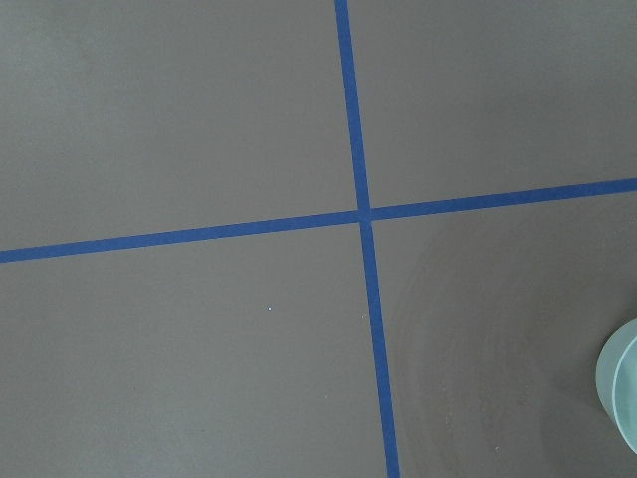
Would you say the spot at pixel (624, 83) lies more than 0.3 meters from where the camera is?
yep
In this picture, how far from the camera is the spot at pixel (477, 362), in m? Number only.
0.373
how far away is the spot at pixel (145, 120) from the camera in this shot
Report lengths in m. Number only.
0.381
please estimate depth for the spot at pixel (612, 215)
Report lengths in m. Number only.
0.365
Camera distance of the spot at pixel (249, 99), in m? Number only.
0.377
